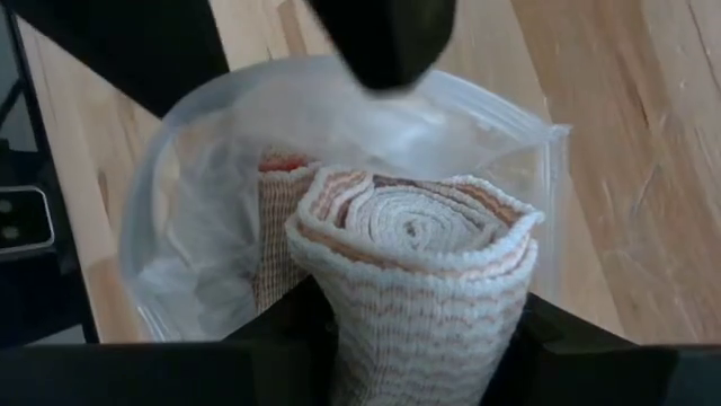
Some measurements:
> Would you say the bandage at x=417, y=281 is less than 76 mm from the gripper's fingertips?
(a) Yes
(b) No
(a)
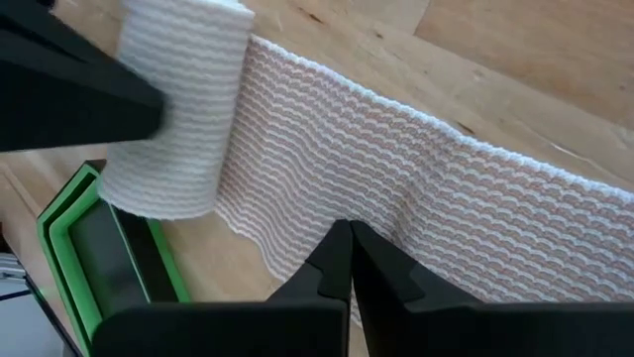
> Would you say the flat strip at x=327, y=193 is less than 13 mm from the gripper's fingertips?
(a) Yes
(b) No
(b)
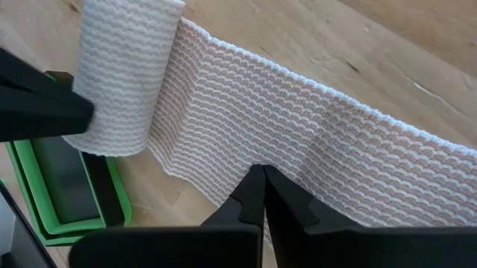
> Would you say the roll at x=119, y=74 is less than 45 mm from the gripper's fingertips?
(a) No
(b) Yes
(a)
